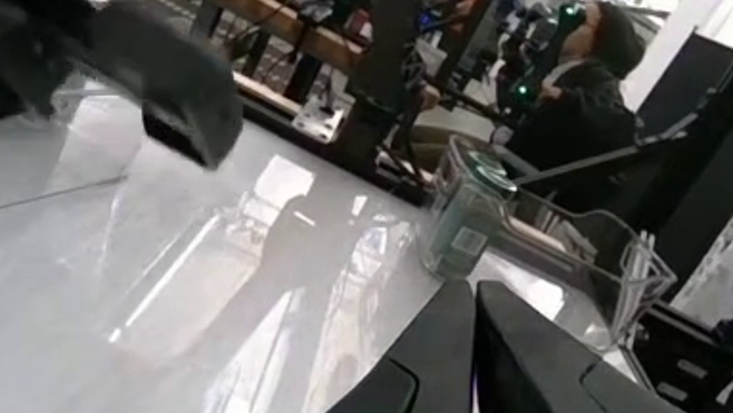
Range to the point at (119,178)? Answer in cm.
49.5 centimetres

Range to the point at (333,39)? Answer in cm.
183.8 centimetres

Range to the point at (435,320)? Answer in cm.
8.5 centimetres

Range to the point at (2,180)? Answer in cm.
42.0 centimetres

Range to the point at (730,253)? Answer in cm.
277.3 centimetres

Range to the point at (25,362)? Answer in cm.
30.5 centimetres

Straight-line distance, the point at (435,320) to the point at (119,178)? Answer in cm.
45.7 centimetres

